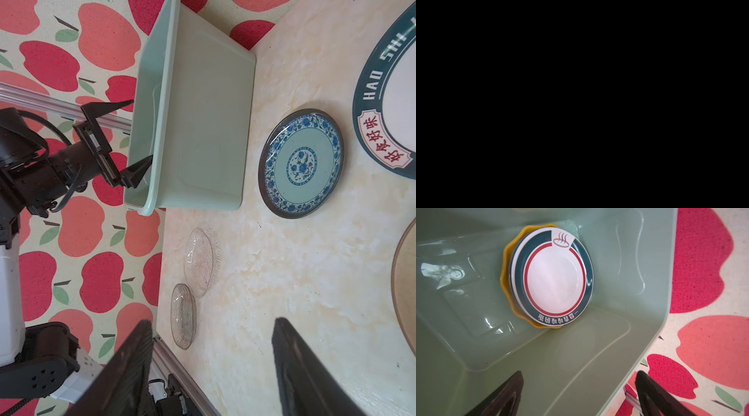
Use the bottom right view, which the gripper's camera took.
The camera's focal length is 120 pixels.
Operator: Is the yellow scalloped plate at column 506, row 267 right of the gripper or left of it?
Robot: Left
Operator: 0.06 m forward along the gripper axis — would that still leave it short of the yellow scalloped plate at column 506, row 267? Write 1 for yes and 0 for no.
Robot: 1
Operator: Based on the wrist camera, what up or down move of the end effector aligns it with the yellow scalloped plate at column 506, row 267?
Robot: Up: 0.060 m
